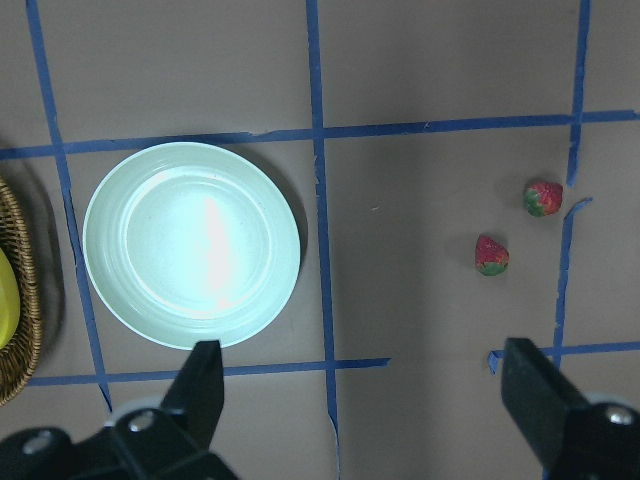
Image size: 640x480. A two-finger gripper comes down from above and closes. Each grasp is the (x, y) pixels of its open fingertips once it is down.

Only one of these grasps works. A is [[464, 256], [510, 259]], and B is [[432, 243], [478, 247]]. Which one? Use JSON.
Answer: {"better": "A", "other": "finger_hits_object"}

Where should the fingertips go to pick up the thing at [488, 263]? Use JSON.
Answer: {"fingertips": [[464, 250], [510, 260]]}

